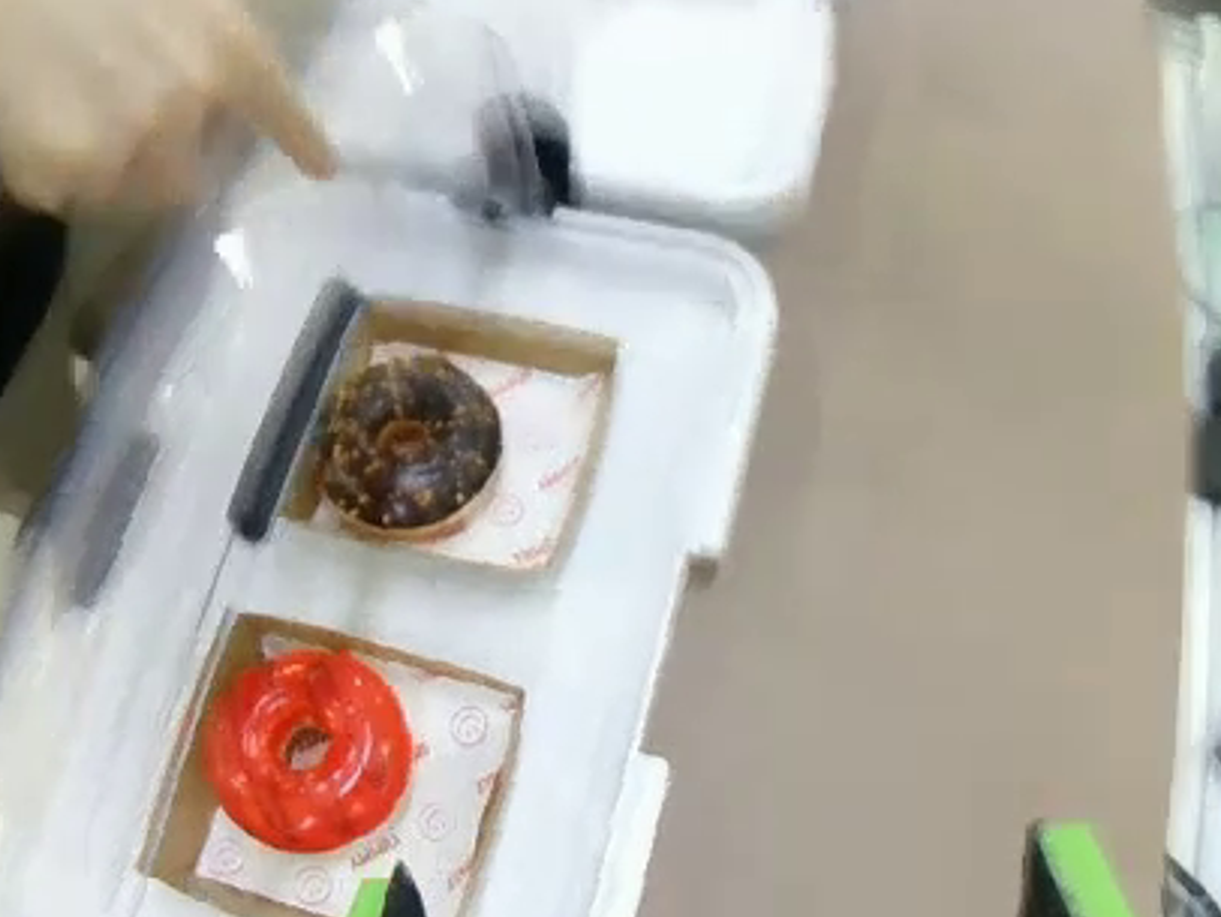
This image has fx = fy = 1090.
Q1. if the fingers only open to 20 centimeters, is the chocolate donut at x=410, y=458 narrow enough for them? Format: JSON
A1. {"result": true}

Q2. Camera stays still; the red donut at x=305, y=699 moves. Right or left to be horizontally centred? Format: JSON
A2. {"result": "right"}

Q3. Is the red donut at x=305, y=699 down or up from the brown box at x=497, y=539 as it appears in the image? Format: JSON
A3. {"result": "down"}

